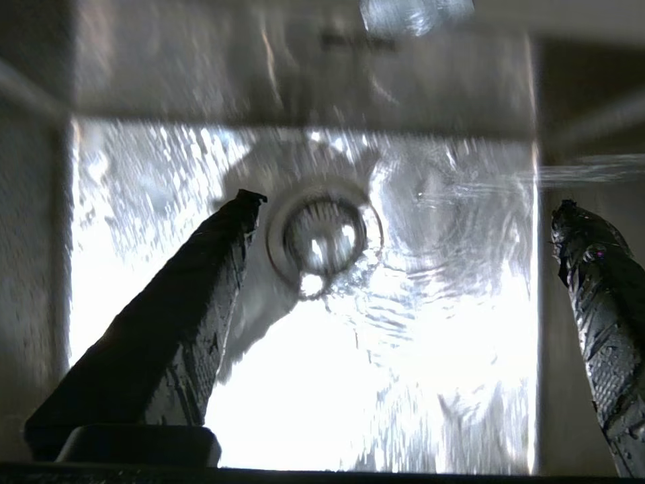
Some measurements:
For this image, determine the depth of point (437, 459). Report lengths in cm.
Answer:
43.9
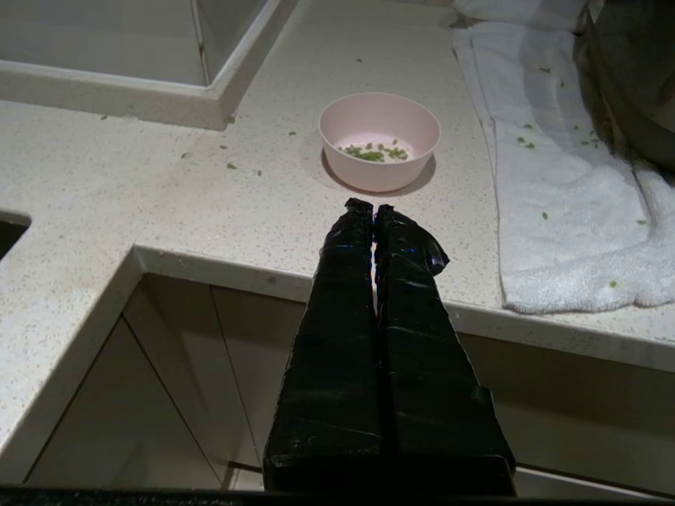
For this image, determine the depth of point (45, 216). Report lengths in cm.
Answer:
41.0
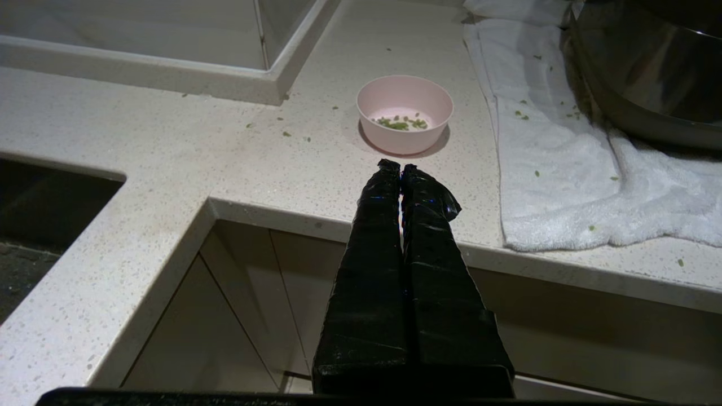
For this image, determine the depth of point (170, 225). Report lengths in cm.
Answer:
37.5
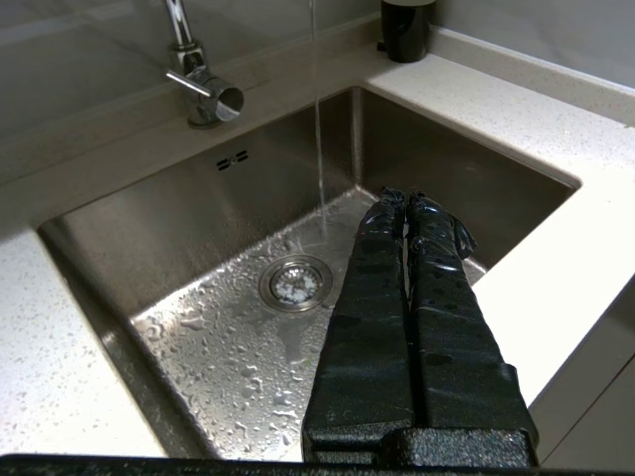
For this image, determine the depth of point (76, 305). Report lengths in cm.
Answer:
42.7
